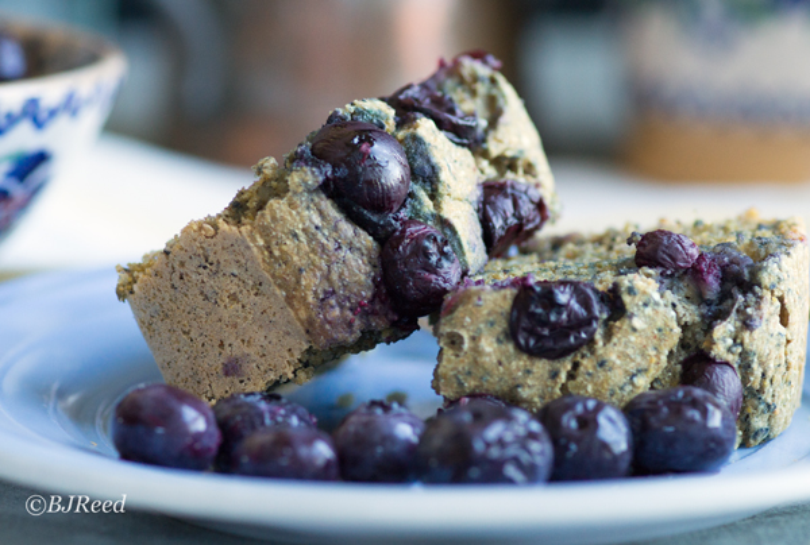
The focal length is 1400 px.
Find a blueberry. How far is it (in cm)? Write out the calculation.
Pixel: (483, 447)
Endpoints: (417, 448), (551, 447)
Size in the image = √((551 - 417)² + (448 - 447)²) = 134 px
Real size ≈ 1.6 cm
Depth = focal length · real size / size in the image = 1400 · 1.6 / 134 = 16.7 cm
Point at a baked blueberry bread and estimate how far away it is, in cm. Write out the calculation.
Pixel: (347, 235)
Endpoints: (153, 352), (529, 122)
Size in the image = √((529 - 153)² + (352 - 122)²) = 441 px
Real size ≈ 6.2 cm
Depth = focal length · real size / size in the image = 1400 · 6.2 / 441 = 19.7 cm
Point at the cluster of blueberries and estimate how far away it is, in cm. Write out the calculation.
Pixel: (442, 436)
Endpoints: (112, 436), (733, 431)
Size in the image = √((733 - 112)² + (436 - 431)²) = 621 px
Real size ≈ 7.5 cm
Depth = focal length · real size / size in the image = 1400 · 7.5 / 621 = 16.9 cm
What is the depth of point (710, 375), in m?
0.188
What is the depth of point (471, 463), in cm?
16.2
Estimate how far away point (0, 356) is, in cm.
21.7
